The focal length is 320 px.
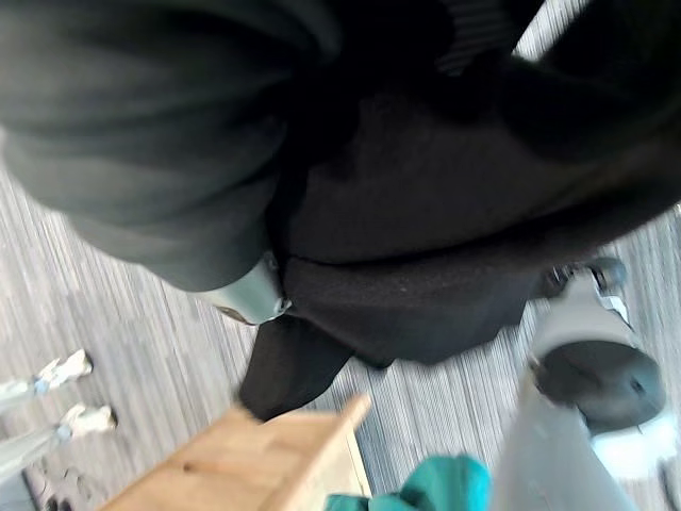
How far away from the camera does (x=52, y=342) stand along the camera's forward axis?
138.0cm

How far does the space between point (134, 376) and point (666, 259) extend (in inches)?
60.00

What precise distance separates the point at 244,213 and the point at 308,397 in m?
0.119

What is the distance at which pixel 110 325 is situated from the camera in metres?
1.193

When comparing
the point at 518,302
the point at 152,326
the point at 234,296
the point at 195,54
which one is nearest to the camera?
the point at 195,54

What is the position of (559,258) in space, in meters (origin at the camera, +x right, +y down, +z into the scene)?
(0.058, -0.003, 0.082)

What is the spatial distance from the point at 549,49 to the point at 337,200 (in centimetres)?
7.8

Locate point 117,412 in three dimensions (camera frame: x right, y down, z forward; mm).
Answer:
(-848, 571, 1268)

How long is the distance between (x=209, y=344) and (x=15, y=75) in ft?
3.430

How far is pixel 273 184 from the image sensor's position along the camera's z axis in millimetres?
78

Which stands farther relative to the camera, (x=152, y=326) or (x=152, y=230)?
(x=152, y=326)

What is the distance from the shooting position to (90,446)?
1.398 metres

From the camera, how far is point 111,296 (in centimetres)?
116.3

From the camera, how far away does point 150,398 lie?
3.831 ft

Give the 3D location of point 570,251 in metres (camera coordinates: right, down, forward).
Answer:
(0.061, -0.004, 0.082)

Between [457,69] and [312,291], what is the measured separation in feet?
0.226

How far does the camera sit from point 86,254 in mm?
1187

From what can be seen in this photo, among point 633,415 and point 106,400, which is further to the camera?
point 106,400

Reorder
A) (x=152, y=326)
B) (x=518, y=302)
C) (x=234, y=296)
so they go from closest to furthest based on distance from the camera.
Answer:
(x=234, y=296) < (x=518, y=302) < (x=152, y=326)

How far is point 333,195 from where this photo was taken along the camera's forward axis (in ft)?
0.267

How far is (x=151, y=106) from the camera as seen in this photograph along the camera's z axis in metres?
0.061

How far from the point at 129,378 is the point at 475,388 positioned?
1.187 m

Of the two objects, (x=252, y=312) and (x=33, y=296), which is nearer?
(x=252, y=312)
